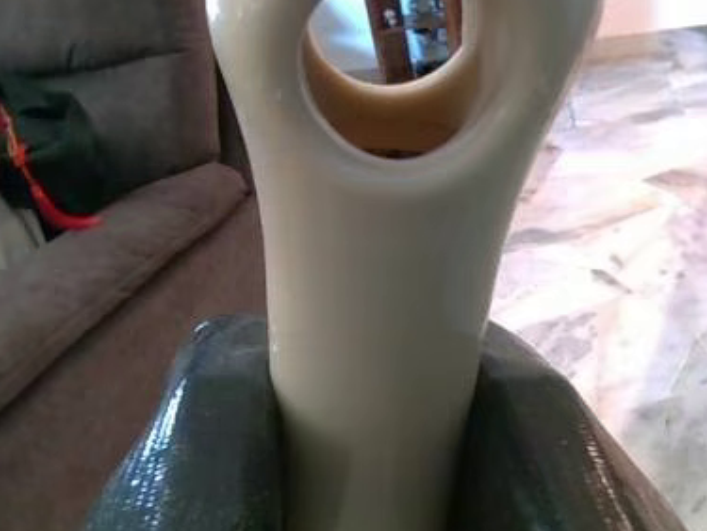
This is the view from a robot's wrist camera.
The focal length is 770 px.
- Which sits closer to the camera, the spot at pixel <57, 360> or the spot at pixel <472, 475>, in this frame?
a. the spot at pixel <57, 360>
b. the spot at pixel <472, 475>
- b.
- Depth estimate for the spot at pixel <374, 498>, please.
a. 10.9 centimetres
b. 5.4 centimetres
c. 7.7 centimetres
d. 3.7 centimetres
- c.
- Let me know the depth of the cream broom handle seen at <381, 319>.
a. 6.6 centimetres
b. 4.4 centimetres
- a.
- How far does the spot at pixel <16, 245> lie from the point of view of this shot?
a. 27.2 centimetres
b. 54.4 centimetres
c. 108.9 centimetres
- c.
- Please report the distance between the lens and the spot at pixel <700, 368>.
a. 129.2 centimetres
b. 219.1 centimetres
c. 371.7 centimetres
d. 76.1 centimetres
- a.
